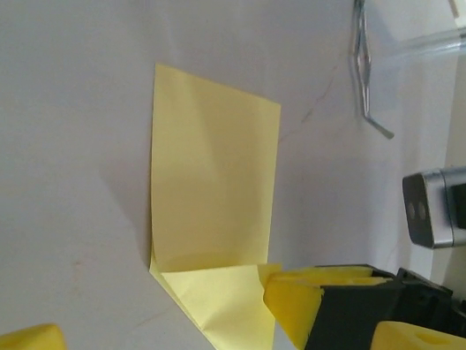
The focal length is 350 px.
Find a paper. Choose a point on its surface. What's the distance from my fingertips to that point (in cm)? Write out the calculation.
Where the fingertips would meet: pixel (218, 341), depth ≈ 9.4 cm
Paper: pixel (214, 130), depth ≈ 19.3 cm
Ahead = object depth - fingertip depth = 19.3 - 9.4 = 9.9 cm
Right of the fingertips ≈ 0.0 cm
Down from the fingertips ≈ -8.0 cm
Distance = sqrt(ahead^2 + right^2 + down^2) = sqrt(9.9^2 + 0.0^2 + (-8.0)^2) = 12.7 cm
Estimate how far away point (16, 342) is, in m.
0.080
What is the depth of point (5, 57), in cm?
11.7
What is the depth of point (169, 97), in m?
0.169
